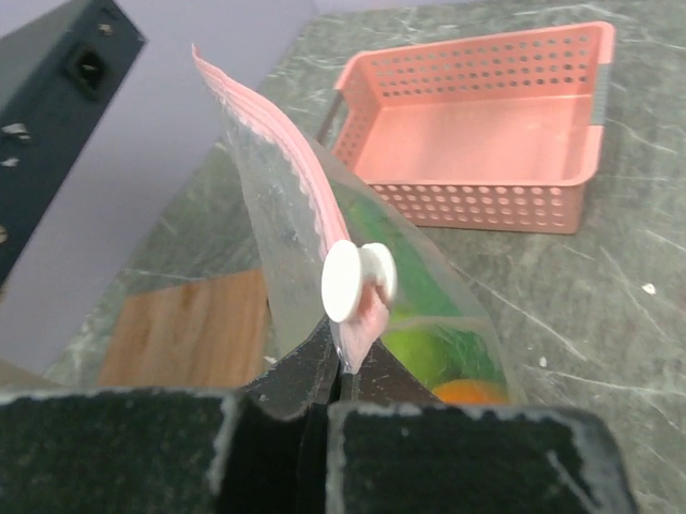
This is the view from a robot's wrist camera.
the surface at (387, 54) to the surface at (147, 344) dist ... 0.447 m
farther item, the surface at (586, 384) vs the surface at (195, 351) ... the surface at (195, 351)
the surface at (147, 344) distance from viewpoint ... 0.554 m
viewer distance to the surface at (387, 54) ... 0.555 m
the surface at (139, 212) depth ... 0.685 m
